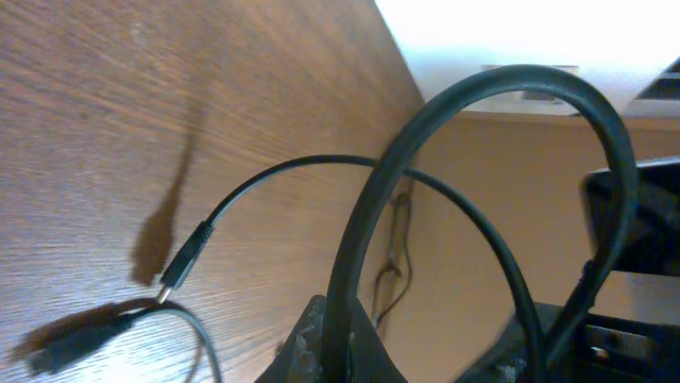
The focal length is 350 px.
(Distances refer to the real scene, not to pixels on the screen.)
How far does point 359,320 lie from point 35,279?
16.2 cm

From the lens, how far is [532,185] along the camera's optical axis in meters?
0.735

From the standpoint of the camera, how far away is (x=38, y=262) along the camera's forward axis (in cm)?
15.4

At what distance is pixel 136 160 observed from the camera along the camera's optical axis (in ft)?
0.618

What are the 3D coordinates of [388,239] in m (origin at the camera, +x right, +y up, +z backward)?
(0.093, -0.093, -0.676)

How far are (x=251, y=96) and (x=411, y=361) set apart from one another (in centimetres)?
72.1

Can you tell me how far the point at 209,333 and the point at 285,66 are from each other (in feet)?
0.735

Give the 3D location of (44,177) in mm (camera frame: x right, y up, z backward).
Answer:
(-131, 7, -151)

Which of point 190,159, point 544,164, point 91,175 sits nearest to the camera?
point 91,175

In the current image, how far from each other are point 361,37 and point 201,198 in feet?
0.989

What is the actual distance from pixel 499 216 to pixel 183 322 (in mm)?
688

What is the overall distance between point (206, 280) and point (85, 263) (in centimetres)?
8.9

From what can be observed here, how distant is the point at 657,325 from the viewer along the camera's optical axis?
12.8cm

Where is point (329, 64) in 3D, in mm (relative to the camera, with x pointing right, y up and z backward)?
(-12, 136, -366)

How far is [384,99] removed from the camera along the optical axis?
21.12 inches

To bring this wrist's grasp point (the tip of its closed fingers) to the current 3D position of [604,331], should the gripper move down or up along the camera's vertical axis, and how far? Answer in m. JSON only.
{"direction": "down", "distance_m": 0.024}

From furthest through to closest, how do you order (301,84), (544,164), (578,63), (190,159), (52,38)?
(544,164), (578,63), (301,84), (190,159), (52,38)

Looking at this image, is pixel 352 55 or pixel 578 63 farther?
pixel 578 63

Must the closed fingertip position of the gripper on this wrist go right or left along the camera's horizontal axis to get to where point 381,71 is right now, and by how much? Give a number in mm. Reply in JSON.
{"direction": "right", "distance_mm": 62}

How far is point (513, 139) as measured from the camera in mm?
762

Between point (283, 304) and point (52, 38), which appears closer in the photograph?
point (52, 38)

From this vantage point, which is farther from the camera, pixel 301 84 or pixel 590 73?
pixel 590 73

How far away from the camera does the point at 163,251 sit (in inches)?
8.35

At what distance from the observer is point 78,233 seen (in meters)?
0.167

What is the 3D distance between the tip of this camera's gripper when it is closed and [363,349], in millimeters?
31

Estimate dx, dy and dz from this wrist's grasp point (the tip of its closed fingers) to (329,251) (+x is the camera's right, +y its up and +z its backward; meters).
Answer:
(-0.013, -0.042, -0.344)

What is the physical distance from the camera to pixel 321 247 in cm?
41.4
